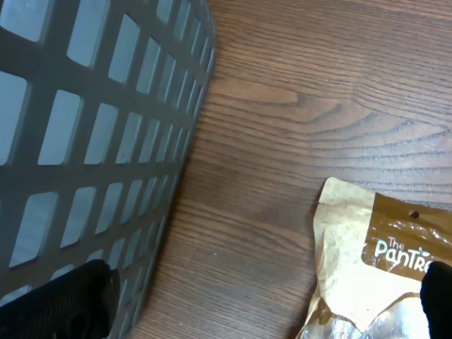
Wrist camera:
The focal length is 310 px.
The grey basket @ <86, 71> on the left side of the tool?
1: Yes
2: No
1
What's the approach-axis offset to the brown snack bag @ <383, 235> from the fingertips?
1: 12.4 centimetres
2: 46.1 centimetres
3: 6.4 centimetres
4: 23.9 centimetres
1
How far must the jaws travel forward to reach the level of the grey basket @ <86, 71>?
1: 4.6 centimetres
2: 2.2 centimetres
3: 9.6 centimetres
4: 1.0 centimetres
1
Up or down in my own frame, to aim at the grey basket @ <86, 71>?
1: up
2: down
1
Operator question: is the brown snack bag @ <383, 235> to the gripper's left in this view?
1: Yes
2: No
2
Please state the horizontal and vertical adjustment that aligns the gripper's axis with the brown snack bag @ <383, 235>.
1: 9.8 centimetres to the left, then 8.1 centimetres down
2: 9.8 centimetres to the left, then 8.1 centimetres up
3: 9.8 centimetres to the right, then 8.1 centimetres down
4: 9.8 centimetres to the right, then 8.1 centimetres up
3
